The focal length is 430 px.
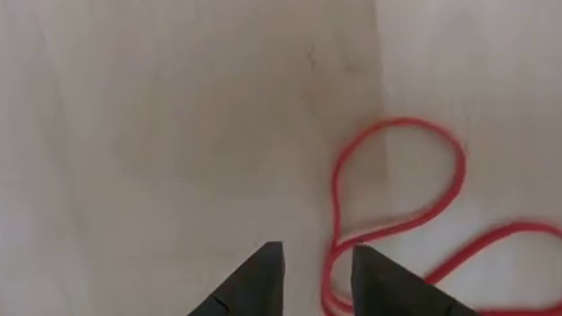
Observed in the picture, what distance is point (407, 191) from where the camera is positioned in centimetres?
12.3

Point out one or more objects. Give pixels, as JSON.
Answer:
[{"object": "red rubber band", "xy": [425, 217]}]

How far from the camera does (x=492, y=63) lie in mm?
111

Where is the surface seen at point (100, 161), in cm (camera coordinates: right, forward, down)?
(-5.7, 13.5, 0.1)

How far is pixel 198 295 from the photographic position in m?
0.14

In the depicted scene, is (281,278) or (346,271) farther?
(346,271)

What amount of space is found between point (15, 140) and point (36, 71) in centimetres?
2.5

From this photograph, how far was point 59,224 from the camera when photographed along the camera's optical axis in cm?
14.4

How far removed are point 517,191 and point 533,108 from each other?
2.3 centimetres

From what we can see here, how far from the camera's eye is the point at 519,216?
120 millimetres

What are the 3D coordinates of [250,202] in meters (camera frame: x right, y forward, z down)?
(-0.009, 0.131, 0.014)

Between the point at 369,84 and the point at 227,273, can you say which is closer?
the point at 369,84

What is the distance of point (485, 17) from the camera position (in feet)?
0.35

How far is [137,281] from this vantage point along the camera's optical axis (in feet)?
0.48

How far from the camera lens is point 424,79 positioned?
4.50 inches

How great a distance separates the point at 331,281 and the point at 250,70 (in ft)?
0.23

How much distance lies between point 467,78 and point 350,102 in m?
0.03

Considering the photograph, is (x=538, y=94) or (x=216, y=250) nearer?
(x=538, y=94)
